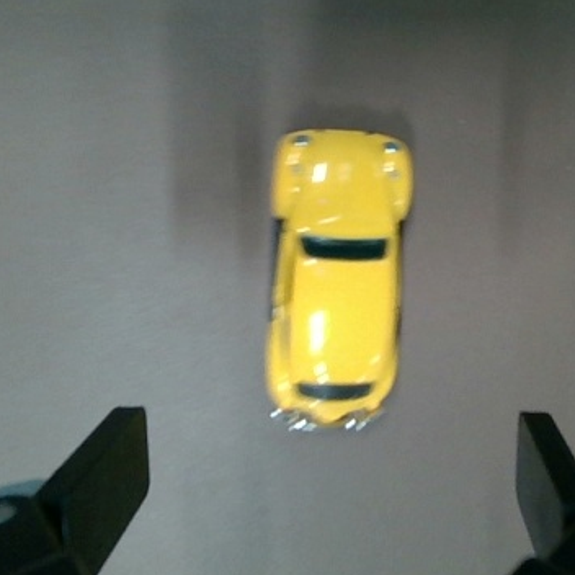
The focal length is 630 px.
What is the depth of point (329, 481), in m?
0.24
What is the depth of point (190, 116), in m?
0.22
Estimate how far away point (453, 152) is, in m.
0.23
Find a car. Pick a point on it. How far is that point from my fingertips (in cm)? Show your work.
Where the fingertips would meet: at (338, 425), depth: about 16.4 cm
Car: at (337, 298), depth: about 20.0 cm
Ahead = object depth - fingertip depth = 20.0 - 16.4 = 3.6 cm
Right of the fingertips: about -0.3 cm
Down from the fingertips: about -2.7 cm
Distance = sqrt(ahead^2 + right^2 + down^2) = sqrt(3.6^2 + (-0.3)^2 + (-2.7)^2) = 4.5 cm
